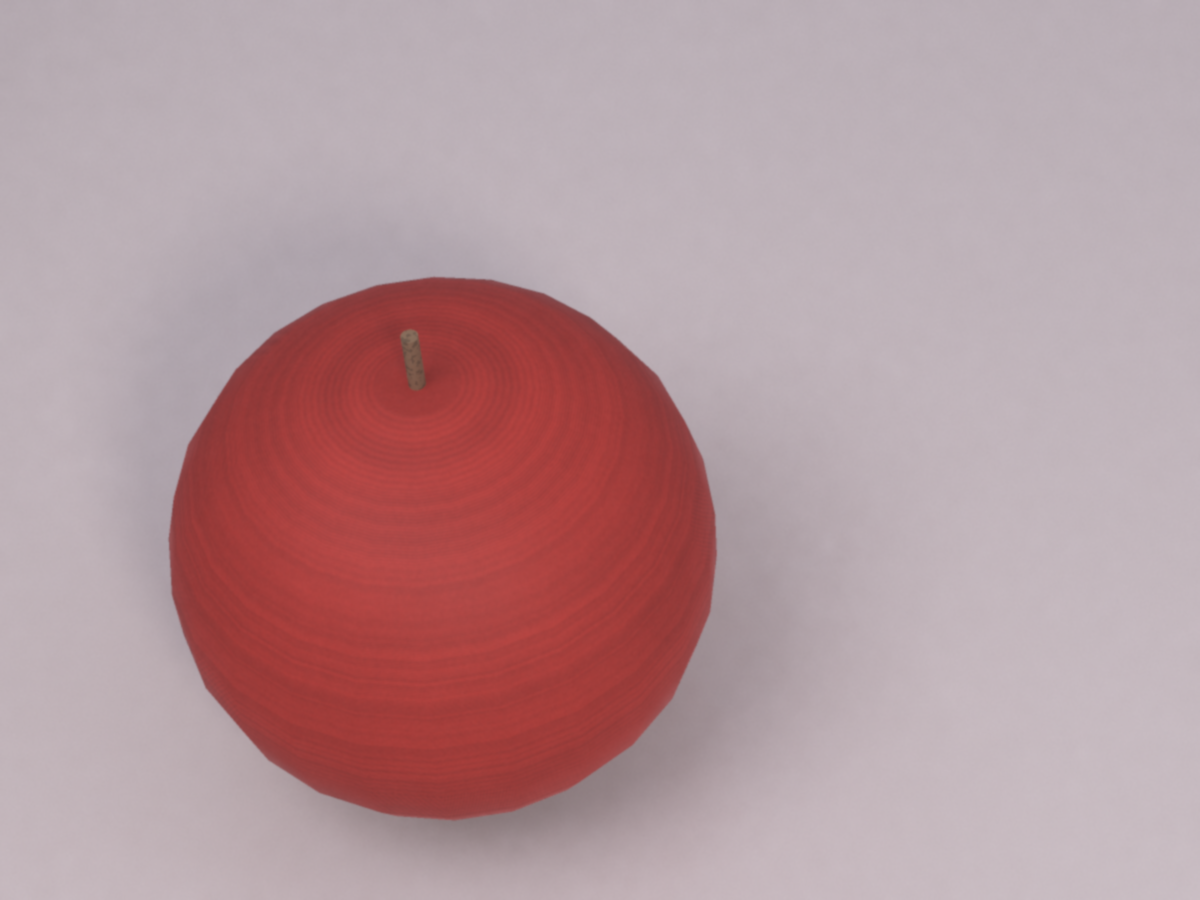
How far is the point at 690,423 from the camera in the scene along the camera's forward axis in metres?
0.49

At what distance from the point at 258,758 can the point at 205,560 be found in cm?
5.9

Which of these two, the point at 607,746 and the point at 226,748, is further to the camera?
the point at 226,748

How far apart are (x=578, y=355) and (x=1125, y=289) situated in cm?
13.8

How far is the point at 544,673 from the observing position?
0.39 meters

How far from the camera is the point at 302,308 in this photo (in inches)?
20.23

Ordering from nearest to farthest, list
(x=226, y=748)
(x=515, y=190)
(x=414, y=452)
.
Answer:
1. (x=414, y=452)
2. (x=226, y=748)
3. (x=515, y=190)

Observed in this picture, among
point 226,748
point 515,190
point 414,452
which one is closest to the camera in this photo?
point 414,452

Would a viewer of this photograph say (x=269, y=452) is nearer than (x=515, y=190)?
Yes

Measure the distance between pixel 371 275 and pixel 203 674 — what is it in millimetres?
122

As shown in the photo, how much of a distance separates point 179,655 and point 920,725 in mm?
123

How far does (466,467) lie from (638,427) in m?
0.03

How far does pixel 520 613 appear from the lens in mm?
390

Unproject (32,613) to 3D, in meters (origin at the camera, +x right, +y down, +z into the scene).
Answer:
(-0.096, 0.028, 0.473)

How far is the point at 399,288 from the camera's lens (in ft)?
1.38

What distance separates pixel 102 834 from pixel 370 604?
8.3 centimetres

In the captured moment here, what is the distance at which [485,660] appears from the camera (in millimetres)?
391

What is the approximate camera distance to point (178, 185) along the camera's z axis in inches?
21.10

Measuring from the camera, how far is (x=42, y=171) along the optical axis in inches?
21.28

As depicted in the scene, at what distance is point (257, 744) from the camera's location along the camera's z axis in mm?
416

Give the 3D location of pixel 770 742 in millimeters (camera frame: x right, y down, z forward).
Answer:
(27, 47, 448)

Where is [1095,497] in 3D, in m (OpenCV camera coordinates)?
(0.084, 0.008, 0.476)
